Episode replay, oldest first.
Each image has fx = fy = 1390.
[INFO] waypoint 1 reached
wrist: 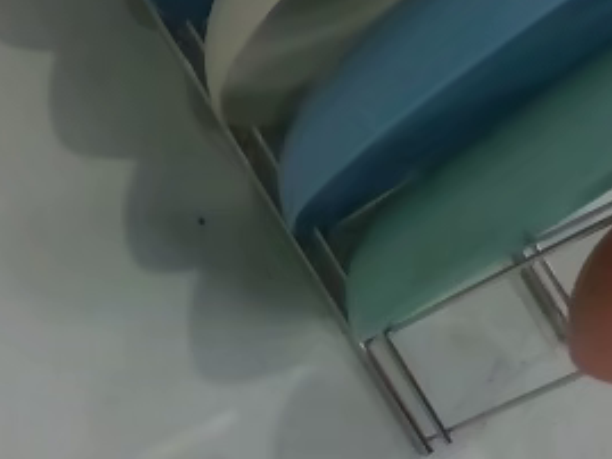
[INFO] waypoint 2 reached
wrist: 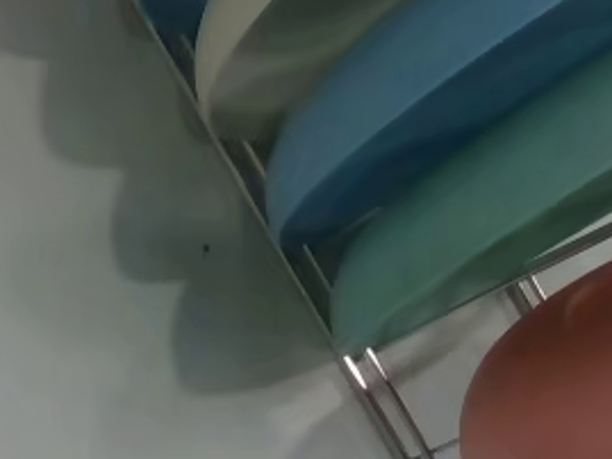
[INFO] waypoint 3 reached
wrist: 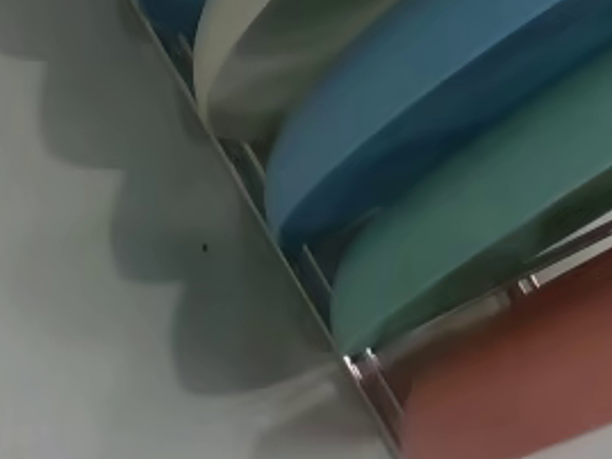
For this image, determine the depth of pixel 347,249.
About 36.2cm
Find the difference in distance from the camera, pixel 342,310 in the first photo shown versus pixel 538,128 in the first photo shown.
About 13.1cm
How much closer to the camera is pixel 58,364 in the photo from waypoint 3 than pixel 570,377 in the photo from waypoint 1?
8.3cm
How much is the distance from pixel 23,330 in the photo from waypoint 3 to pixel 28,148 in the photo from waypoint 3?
About 5.4cm
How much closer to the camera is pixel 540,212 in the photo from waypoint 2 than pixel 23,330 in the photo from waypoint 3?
7.5cm
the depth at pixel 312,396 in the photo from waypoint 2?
About 42.0cm
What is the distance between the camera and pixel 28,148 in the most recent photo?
About 39.3cm
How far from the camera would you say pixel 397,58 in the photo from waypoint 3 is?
About 30.6cm
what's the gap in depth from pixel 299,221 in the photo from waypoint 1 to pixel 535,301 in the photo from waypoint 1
About 10.4cm
